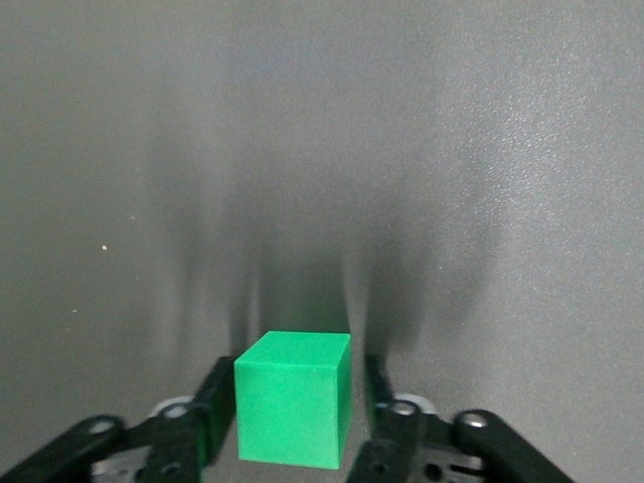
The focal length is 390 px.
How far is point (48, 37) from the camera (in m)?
0.17
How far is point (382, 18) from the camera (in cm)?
14.2
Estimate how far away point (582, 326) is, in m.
0.14
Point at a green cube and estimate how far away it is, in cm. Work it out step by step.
Position in the image: (294, 376)
Opposite edges: (293, 332), (293, 464)
Size in pixels = 464 - 332 = 132 px
Real size ≈ 4.5 cm
Distance = focal length × real size / size in pixels = 390 × 4.5 / 132 = 13.3 cm
